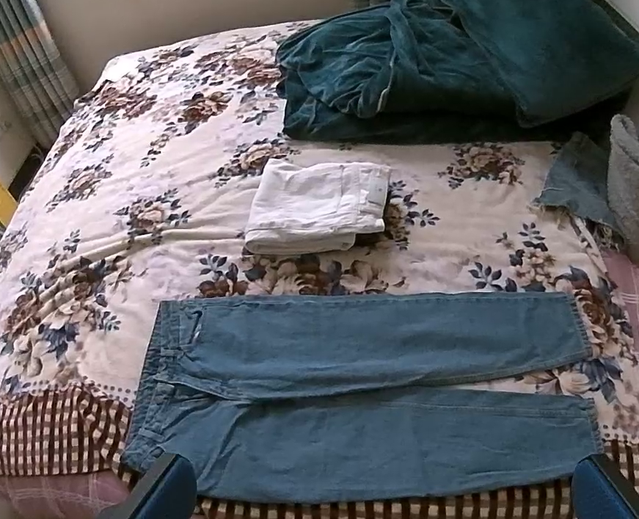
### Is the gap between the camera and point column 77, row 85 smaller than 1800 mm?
No

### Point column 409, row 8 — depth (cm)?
130.3

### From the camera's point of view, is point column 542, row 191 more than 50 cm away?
Yes

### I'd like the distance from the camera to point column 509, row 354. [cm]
79.1

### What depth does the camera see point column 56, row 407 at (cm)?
84.6

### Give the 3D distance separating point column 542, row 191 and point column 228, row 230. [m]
0.775

